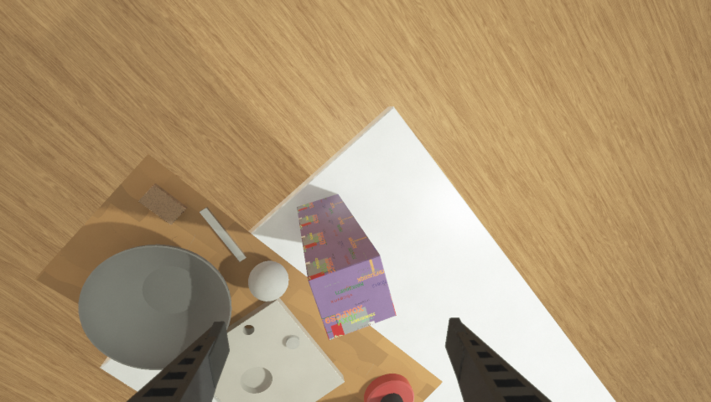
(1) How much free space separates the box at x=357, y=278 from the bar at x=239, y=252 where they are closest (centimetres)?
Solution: 9.3
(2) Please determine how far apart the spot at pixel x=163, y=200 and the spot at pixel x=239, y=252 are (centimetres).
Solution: 12.2
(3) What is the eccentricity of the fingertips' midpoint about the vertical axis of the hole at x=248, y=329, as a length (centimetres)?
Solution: 24.1
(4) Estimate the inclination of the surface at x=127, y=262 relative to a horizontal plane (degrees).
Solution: 43
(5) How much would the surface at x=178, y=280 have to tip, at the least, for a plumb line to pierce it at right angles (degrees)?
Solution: 0
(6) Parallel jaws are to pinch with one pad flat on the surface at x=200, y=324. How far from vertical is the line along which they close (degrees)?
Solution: 38
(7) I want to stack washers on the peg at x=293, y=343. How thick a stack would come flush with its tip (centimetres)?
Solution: 0.6
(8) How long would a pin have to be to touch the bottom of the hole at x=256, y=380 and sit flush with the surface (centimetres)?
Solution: 1.2
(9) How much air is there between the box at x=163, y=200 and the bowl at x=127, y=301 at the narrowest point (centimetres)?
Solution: 3.3
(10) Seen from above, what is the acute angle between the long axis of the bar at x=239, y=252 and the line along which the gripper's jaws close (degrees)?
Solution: 58
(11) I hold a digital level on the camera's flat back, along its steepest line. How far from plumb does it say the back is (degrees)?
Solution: 72
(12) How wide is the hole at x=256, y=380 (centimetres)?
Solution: 5.0
